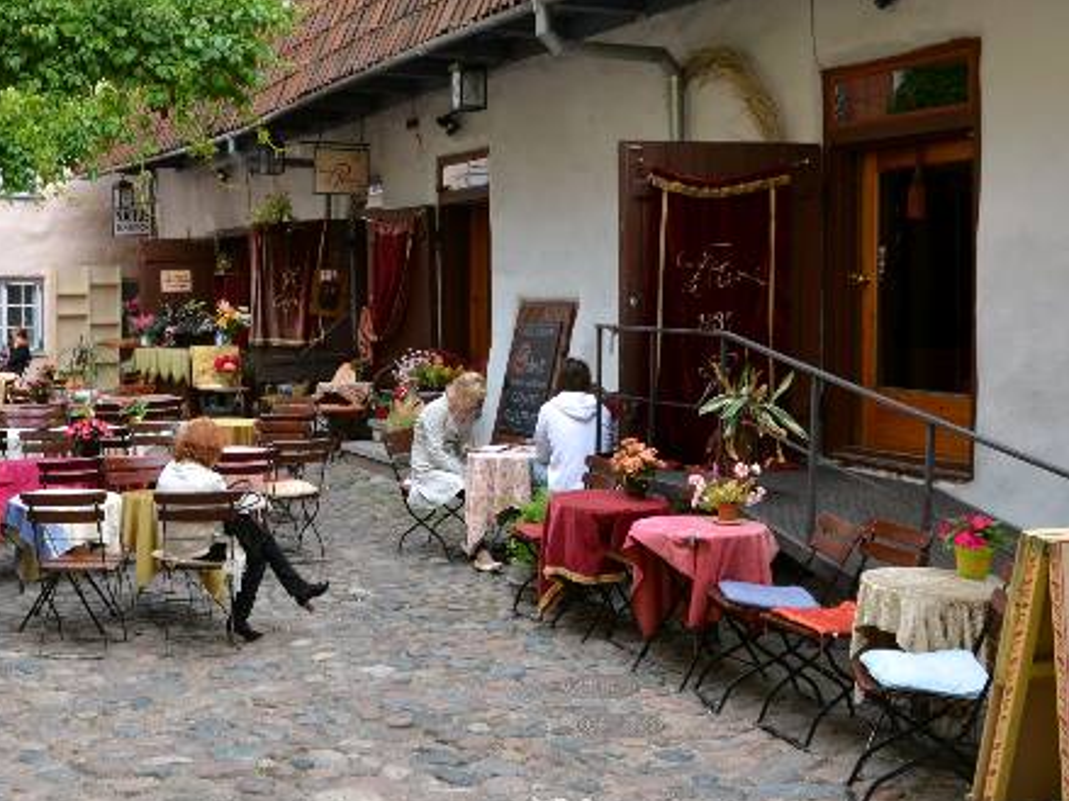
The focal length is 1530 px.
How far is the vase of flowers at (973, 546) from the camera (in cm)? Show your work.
Edges: (970, 513), (970, 579)
Real size ≈ 26.7 cm
Apparent size = 579 - 513 = 66 px
Depth = focal length * real size / apparent size = 1530 * 26.7 / 66 = 619.0 cm
